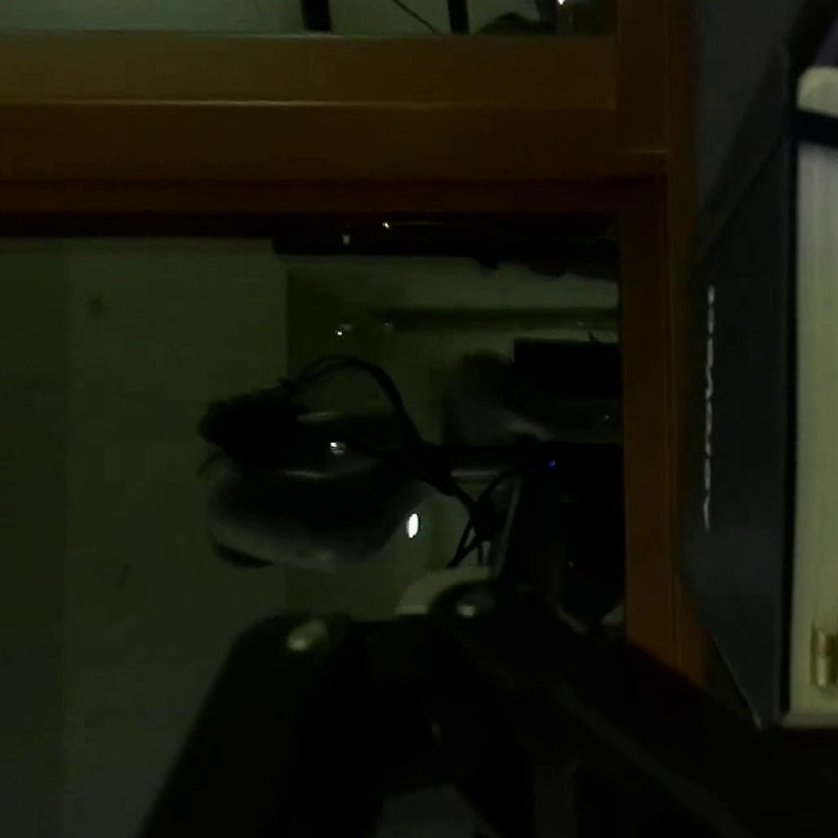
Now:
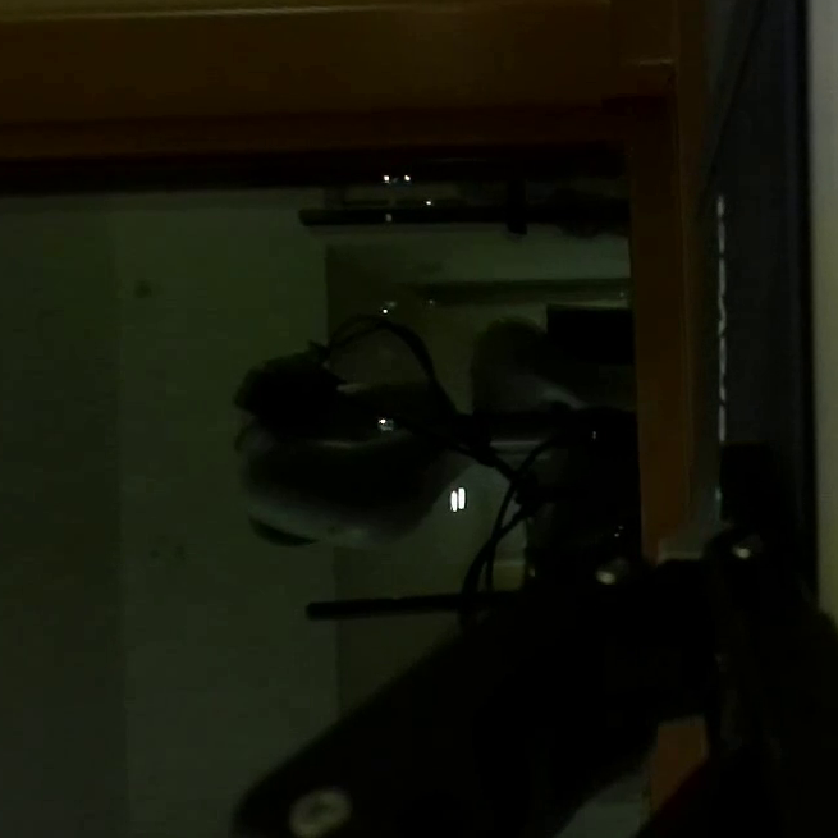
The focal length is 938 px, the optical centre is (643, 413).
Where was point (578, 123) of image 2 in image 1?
[576, 197]
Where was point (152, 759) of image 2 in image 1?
[90, 787]
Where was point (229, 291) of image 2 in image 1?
[187, 311]
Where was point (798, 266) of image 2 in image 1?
[790, 378]
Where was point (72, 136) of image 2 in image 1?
[111, 193]
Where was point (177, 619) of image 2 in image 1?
[121, 644]
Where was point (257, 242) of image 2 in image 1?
[218, 263]
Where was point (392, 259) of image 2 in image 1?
[353, 283]
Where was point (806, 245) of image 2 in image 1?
[796, 363]
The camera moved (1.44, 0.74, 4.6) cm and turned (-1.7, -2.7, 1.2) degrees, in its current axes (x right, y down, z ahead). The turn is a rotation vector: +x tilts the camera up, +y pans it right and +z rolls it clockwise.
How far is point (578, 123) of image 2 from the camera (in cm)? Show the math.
Match in image 1: (576, 197)
Lens distortion: small
With the camera's turn undone = (576, 197) rotated by (1.7, 2.7, -1.2) degrees = (615, 169)
Disparity in y = 169 - 123 = 46 px
Pixels from centre = 169 - 413 = -244 px
Depth = (focal length * move down - pixels from centre * move ahead) / disparity = (938 * 0.74 - (-244) * 4.6) / 46 = (694.12 - (-1122.4)) / 46 = 1816.52 / 46 = 39.5 cm
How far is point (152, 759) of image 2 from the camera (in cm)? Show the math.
Match in image 1: (90, 787)
Lens distortion: small
With the camera's turn undone = (90, 787) rotated by (1.7, 2.7, -1.2) degrees = (161, 757)
Disparity in x = 161 - 152 = 9 px, too small to triangulate
Depth ~ 375.7 cm
